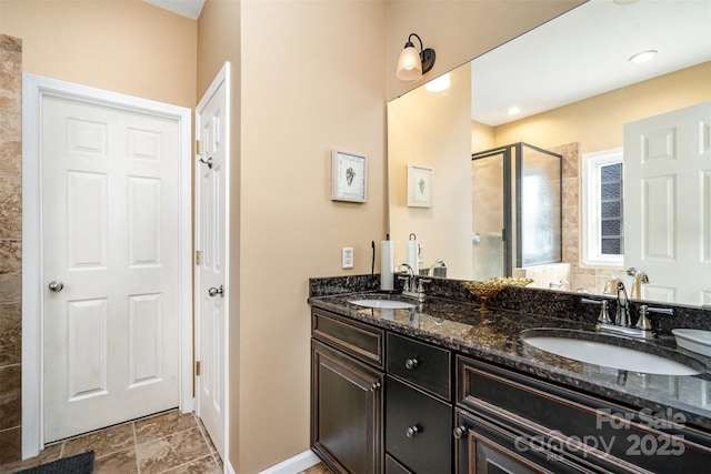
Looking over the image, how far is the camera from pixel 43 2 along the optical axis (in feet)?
5.90

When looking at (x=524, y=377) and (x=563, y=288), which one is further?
(x=563, y=288)

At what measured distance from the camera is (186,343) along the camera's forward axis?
7.38 feet

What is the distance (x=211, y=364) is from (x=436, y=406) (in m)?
1.45

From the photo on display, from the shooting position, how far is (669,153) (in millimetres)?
1063

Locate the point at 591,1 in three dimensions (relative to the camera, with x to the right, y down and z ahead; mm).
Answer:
(895, -893, 1203)

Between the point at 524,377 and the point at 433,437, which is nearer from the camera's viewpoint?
the point at 524,377

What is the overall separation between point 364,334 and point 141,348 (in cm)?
172

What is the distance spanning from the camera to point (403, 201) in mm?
1998

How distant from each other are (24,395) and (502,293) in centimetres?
259

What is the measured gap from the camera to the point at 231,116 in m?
1.61

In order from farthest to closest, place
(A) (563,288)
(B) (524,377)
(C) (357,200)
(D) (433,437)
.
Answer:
(C) (357,200), (A) (563,288), (D) (433,437), (B) (524,377)

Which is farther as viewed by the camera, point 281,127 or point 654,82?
point 281,127

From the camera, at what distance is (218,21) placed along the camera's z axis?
1.84 meters

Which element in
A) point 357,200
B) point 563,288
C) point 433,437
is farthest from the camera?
point 357,200

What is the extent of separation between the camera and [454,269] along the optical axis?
5.72ft

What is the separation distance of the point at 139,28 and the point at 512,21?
2.27 meters

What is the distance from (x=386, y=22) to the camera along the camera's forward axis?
2098 mm

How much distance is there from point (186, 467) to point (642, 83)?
266 centimetres

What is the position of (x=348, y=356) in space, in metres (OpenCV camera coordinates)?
(-0.03, 0.55, 1.45)

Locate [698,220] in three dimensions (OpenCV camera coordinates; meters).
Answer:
(1.08, -0.05, 1.00)

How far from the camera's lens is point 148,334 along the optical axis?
2164 mm

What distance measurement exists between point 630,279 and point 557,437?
0.70m
